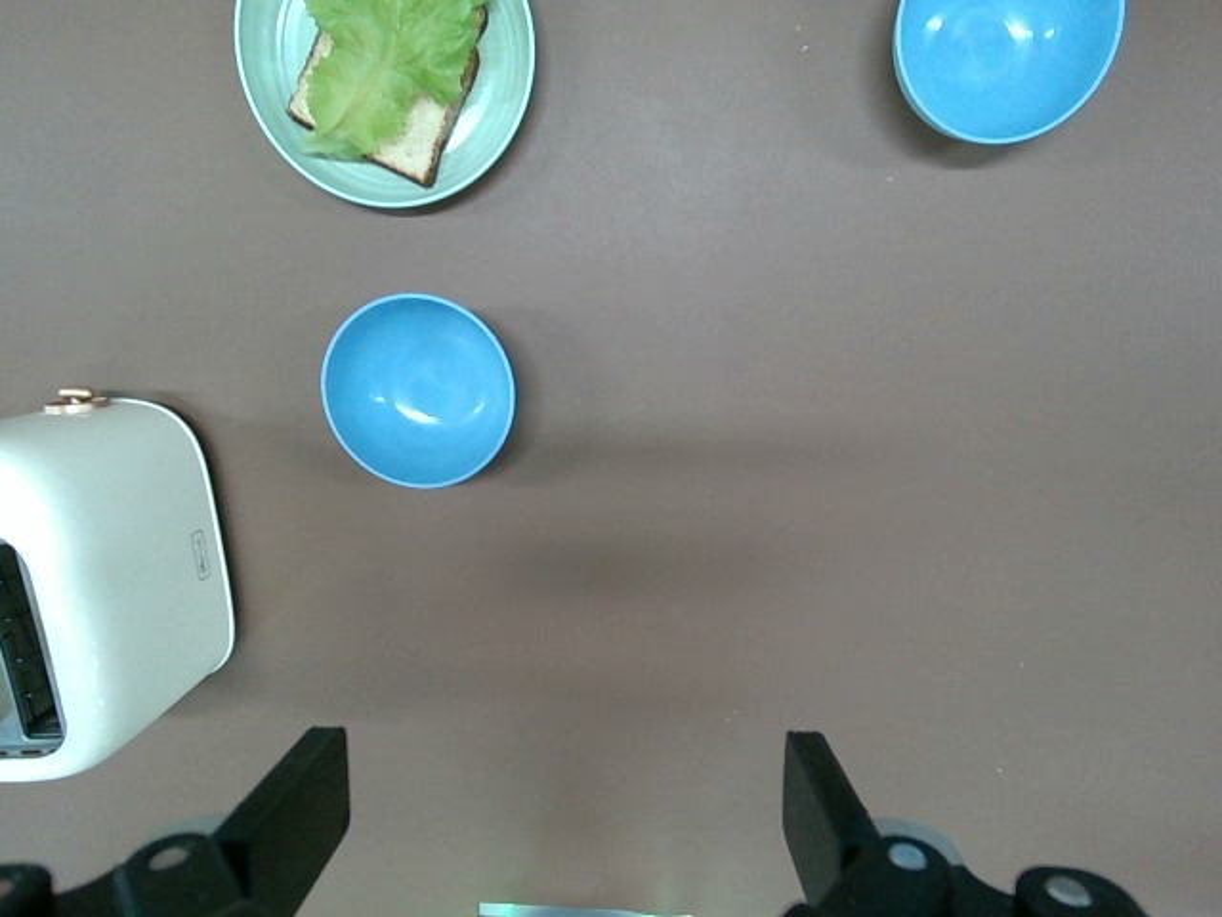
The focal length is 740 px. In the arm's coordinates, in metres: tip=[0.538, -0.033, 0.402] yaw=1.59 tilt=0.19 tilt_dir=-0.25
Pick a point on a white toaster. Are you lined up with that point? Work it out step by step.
White toaster: at (105, 574)
Going straight down, the gripper lands at: (629, 404)
Offset right in the image ~ -0.320 m
Offset up in the image ~ -0.075 m
Image right, in the arm's axes = (cos(yaw), sin(yaw)) = (cos(1.59), sin(1.59)) = (-0.019, 1.000)
Image up, in the arm's axes = (-sin(yaw), cos(yaw)) = (-1.000, -0.019)
Move = offset right * image right + offset up * image up = -0.320 * (-0.019, 1.000) + (-0.075) * (-1.000, -0.019) = (0.081, -0.319) m
Goal = tip + move = (0.538, -0.033) + (0.081, -0.319) = (0.619, -0.352) m
Distance to move = sqrt(0.081**2 + (-0.319)**2) = 0.329 m
Lined up (within 0.02 m)? 0.329 >= 0.02, so no
